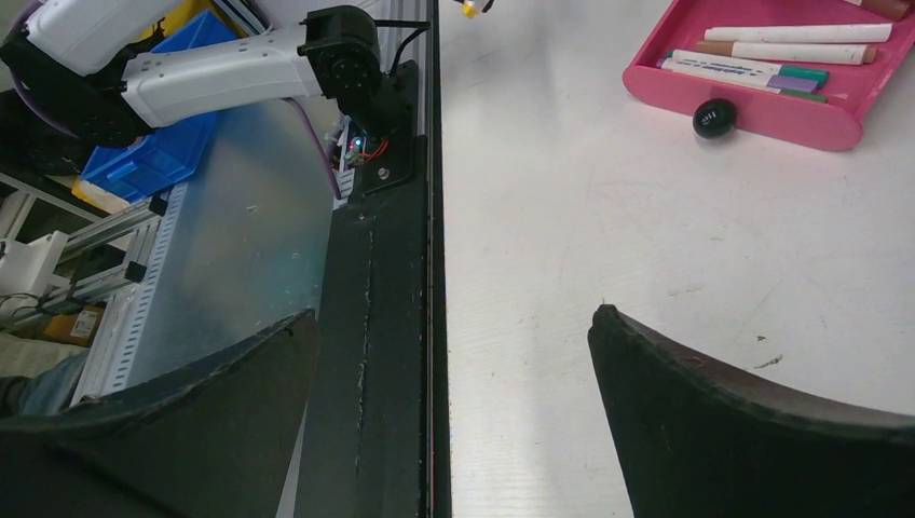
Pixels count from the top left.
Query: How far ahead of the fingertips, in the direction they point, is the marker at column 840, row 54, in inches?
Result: 9.9 inches
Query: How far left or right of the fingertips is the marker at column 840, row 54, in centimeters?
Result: right by 28.0 centimeters
